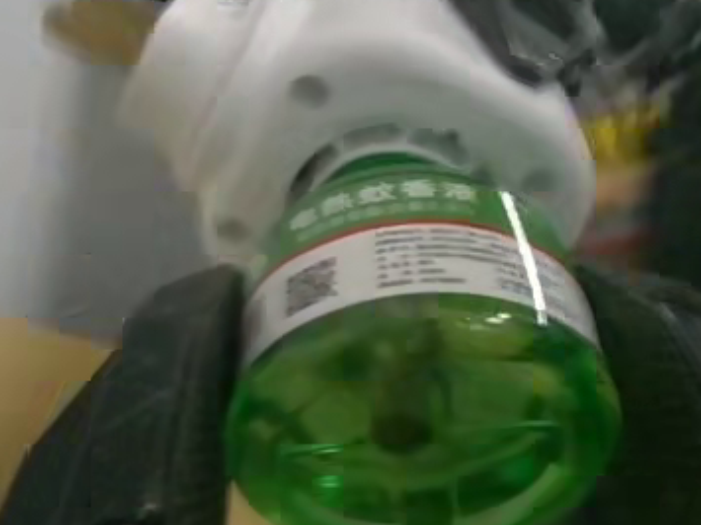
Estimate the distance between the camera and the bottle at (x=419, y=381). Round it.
0.08 m
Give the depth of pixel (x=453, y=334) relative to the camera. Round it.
0.07 m
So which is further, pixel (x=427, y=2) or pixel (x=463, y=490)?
pixel (x=427, y=2)
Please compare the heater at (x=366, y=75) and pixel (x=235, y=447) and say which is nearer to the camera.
pixel (x=235, y=447)
